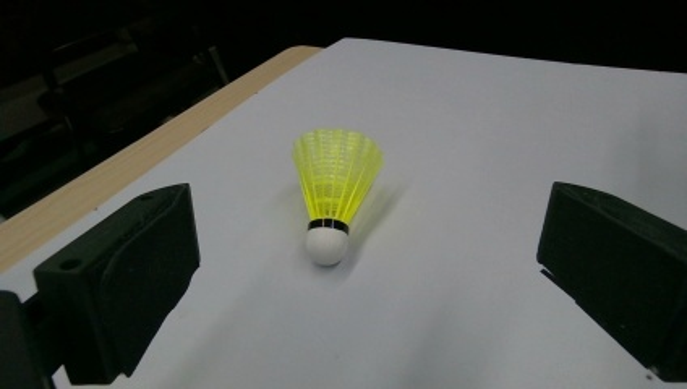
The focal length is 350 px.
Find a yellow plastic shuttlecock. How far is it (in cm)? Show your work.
Pixel: (337, 156)
Endpoints: (337, 130), (337, 261)
Apparent size = 261 - 130 = 131 px
Physical size ~ 8.3 cm
Distance from the camera = focal length * physical size / apparent size = 350 * 8.3 / 131 = 22.2 cm
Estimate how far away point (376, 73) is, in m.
0.418
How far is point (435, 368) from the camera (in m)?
0.174
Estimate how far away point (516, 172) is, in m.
0.271
